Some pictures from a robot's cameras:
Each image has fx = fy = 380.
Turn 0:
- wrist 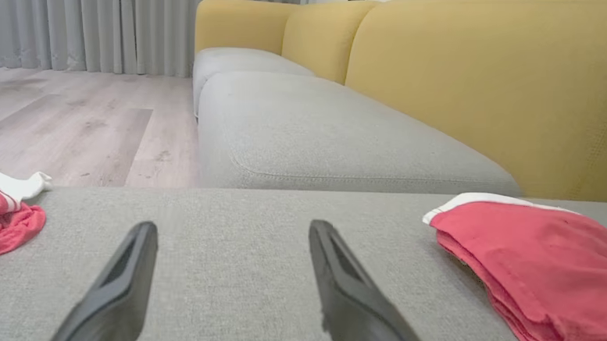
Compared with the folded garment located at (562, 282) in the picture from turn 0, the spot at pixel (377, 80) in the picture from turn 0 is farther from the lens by 46 inches.
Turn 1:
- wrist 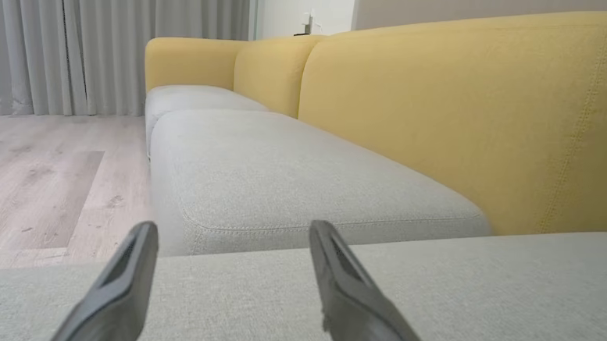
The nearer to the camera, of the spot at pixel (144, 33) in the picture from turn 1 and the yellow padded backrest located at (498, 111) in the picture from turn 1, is the yellow padded backrest located at (498, 111) in the picture from turn 1.
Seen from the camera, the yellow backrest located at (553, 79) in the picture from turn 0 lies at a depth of 31 inches.
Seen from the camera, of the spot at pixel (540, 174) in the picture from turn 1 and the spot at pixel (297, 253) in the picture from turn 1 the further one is the spot at pixel (540, 174) in the picture from turn 1.
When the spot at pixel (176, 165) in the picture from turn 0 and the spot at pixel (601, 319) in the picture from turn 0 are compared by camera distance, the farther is the spot at pixel (176, 165) in the picture from turn 0.
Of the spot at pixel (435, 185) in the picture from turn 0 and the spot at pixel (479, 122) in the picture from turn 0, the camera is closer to the spot at pixel (435, 185) in the picture from turn 0.
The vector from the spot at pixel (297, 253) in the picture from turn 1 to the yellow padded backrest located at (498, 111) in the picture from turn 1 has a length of 22 inches.
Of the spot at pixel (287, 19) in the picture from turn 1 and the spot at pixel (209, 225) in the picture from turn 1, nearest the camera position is the spot at pixel (209, 225) in the picture from turn 1.
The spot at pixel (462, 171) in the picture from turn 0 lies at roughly 29 inches from the camera.
